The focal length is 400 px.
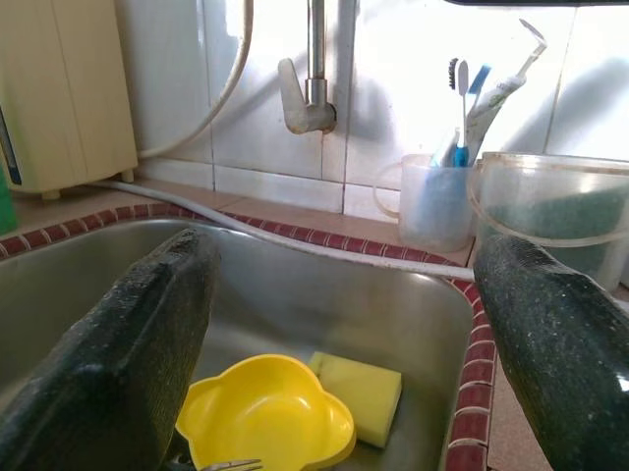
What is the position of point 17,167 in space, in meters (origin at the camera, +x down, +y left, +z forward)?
(-0.067, 0.319, 0.422)

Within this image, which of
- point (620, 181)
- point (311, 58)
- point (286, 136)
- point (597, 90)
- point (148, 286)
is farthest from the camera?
point (286, 136)

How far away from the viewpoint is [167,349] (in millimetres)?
69

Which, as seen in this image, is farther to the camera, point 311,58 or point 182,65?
point 182,65

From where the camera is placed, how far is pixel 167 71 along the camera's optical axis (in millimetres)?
523

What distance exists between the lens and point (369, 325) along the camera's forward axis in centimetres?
38.7

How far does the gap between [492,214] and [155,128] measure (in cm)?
46.7

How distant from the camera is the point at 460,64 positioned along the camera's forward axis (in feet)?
0.931

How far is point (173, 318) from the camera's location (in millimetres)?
71

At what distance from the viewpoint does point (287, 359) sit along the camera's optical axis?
0.337 m

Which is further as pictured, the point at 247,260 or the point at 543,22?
the point at 247,260

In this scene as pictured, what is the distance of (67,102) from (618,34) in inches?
21.50

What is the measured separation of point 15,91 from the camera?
0.403m

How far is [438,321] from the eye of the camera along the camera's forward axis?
1.083 ft

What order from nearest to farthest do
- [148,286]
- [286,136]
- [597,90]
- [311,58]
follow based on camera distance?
1. [148,286]
2. [597,90]
3. [311,58]
4. [286,136]

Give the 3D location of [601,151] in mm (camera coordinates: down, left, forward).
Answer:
(-68, -252, 344)

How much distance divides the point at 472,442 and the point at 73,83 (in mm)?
524

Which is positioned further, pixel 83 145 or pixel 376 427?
pixel 83 145

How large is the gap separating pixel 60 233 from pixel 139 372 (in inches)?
16.54

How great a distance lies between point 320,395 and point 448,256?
16.5cm

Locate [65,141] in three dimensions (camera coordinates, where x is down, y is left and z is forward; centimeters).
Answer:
(-10.2, 28.9, 45.7)

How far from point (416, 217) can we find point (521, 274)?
29.3cm

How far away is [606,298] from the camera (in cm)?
6.6
